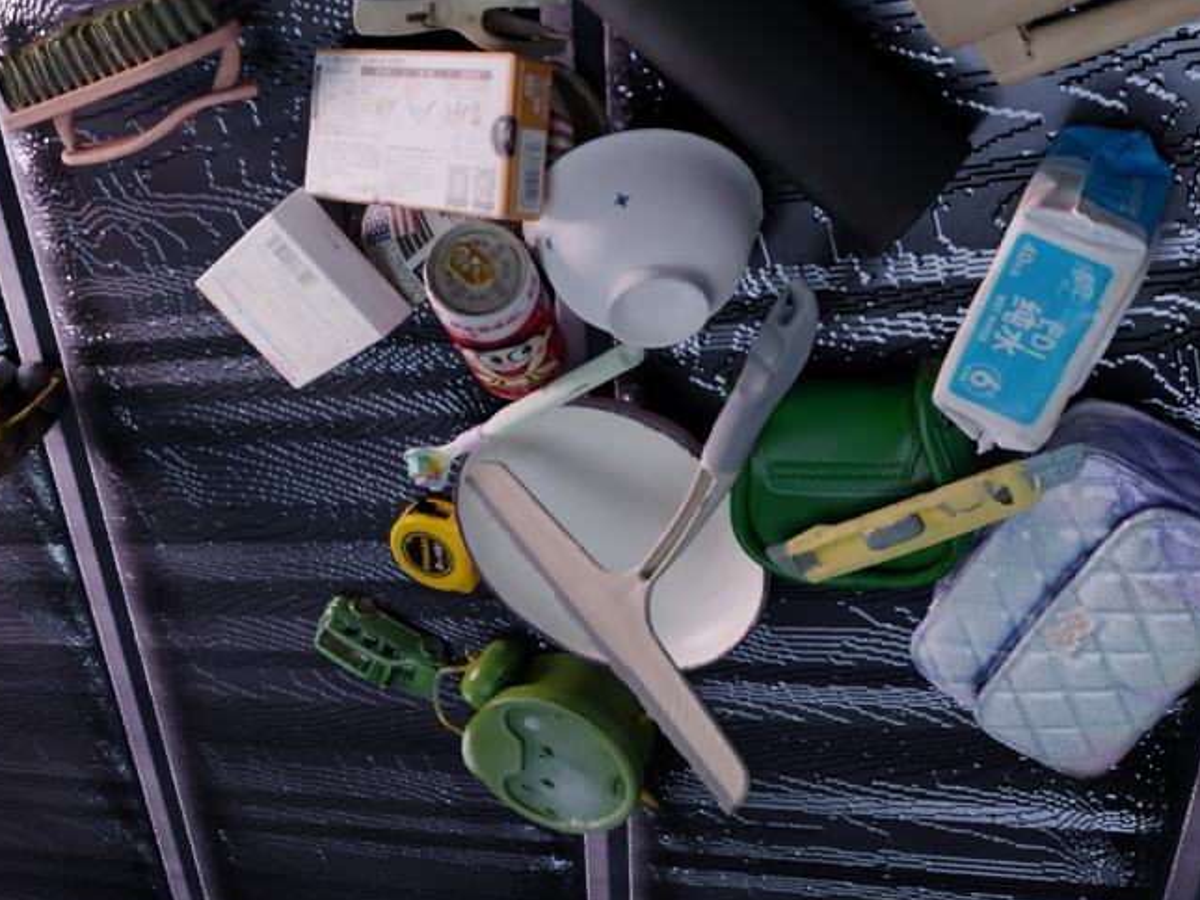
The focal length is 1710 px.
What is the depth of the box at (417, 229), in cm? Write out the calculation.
Edges: (379, 270), (584, 79)
True size ~ 14.0 cm
Apparent size = sqrt((584 - 379)**2 + (270 - 79)**2) = 280 px
Distance = focal length * true size / apparent size = 1710 * 14.0 / 280 = 85.5 cm
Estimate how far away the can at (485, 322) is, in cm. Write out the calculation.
Edges: (453, 225), (535, 390)
True size ~ 9.3 cm
Apparent size = sqrt((535 - 453)**2 + (390 - 225)**2) = 184 px
Distance = focal length * true size / apparent size = 1710 * 9.3 / 184 = 86.4 cm
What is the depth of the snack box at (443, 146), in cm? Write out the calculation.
Edges: (307, 137), (547, 137)
True size ~ 11.6 cm
Apparent size = 547 - 307 = 240 px
Distance = focal length * true size / apparent size = 1710 * 11.6 / 240 = 82.7 cm
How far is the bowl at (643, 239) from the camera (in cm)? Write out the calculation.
Edges: (525, 225), (760, 225)
True size ~ 11.3 cm
Apparent size = 760 - 525 = 235 px
Distance = focal length * true size / apparent size = 1710 * 11.3 / 235 = 82.2 cm
